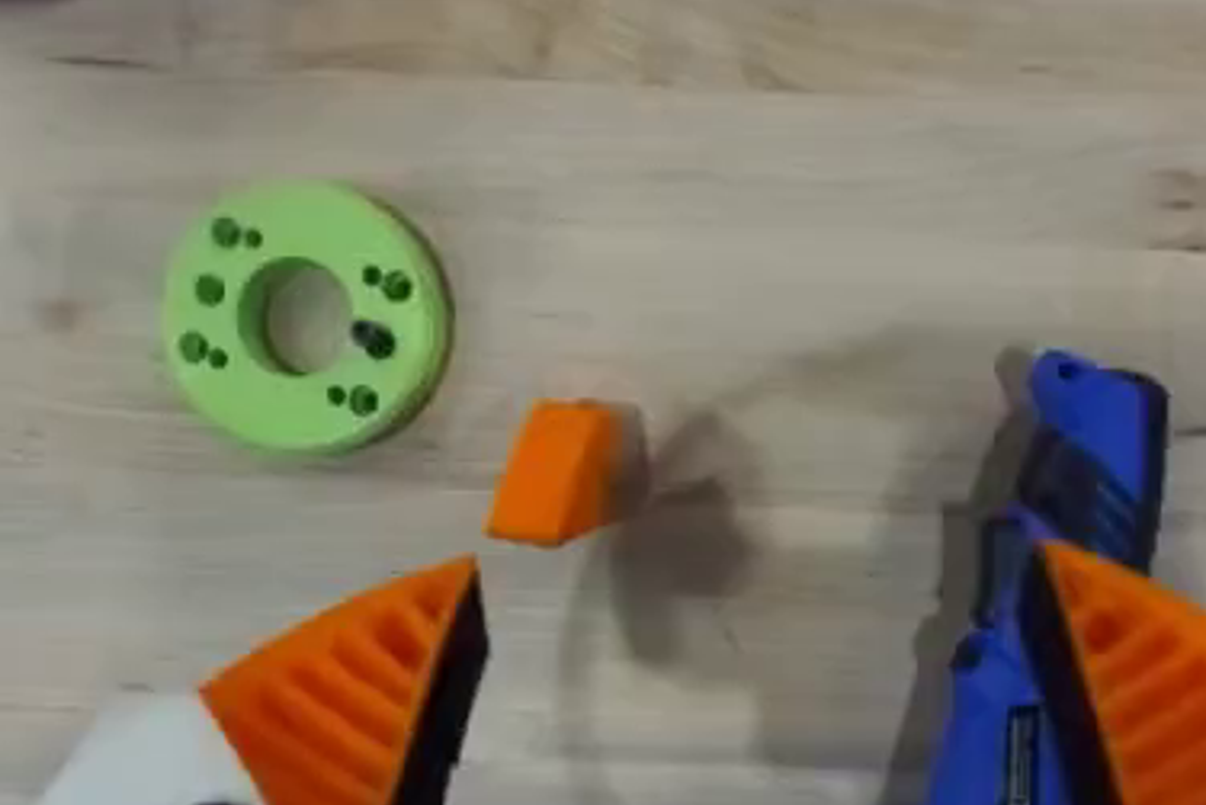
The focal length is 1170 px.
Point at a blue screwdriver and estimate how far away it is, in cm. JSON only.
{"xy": [1085, 501], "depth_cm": 35.7}
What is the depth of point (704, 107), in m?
0.39
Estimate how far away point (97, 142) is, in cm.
39.4
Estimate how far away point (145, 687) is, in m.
0.40
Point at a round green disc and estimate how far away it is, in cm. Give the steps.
Location: (280, 229)
Edges: (165, 315), (447, 315)
Apparent size = 447 - 165 = 282 px
Real size: about 9.0 cm
Depth = focal length * real size / apparent size = 1170 * 9.0 / 282 = 37.3 cm
